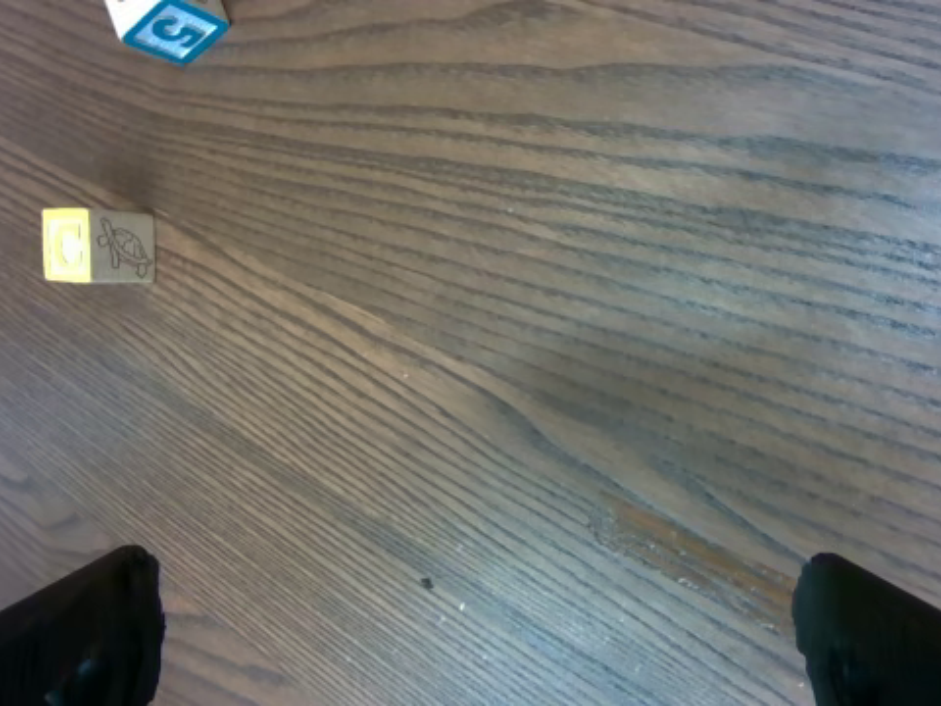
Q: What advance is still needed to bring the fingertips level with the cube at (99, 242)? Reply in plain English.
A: The forward offset of the cube at (99, 242) from the gripper's fingertips along the gripper's pointing direction is 17.8 centimetres.
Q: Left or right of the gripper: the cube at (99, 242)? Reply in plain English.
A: With the gripper as reference, the cube at (99, 242) sits to the left.
